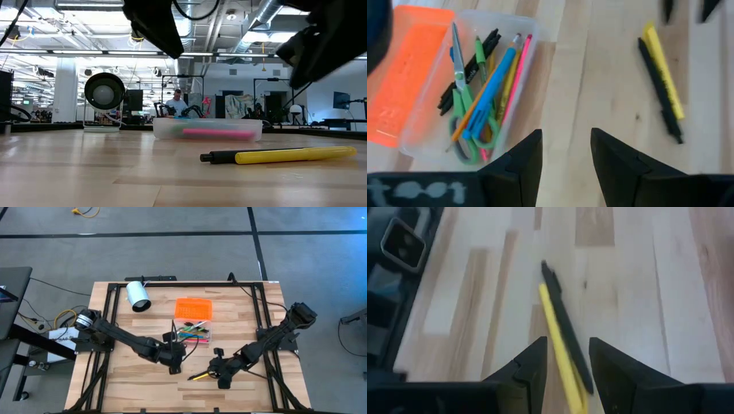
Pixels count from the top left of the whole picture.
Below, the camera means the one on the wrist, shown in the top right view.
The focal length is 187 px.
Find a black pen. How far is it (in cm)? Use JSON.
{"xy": [659, 86], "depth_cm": 23.0}
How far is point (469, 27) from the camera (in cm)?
29.6
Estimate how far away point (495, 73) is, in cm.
24.0
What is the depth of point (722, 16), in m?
0.246
